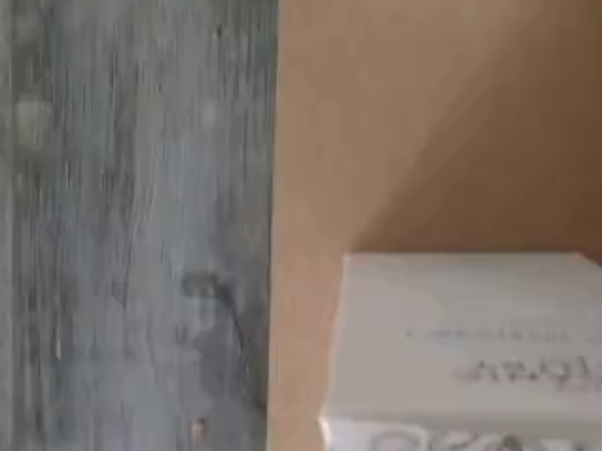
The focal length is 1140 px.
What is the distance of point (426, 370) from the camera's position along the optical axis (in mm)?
154

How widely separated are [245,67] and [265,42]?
11 millimetres

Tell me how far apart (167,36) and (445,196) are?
4.85 inches

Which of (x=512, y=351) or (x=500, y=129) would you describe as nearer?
(x=512, y=351)

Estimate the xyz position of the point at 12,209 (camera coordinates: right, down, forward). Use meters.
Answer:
(-0.098, -0.006, 0.390)

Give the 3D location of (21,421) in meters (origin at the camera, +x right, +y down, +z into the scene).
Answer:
(-0.095, 0.067, 0.398)

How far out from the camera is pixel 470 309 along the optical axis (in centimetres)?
20.9

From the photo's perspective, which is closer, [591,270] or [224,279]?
[591,270]

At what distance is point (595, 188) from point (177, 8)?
0.509 ft

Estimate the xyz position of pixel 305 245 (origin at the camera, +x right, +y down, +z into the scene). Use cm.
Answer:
(0.1, 0.6, 31.8)

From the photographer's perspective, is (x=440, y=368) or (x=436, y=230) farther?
(x=436, y=230)

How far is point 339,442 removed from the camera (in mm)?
134

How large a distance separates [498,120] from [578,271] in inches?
2.24

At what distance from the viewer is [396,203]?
1.034ft

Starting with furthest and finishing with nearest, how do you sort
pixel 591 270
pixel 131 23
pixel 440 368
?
pixel 131 23 → pixel 591 270 → pixel 440 368

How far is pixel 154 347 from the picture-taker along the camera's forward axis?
395 millimetres

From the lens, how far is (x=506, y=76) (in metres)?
0.310

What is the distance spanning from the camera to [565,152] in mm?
310

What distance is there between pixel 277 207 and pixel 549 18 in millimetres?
91

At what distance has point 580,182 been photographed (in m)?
0.311

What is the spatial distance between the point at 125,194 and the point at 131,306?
0.038 meters

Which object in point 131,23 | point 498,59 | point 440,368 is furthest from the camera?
point 131,23

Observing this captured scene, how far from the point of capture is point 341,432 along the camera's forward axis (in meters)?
0.134
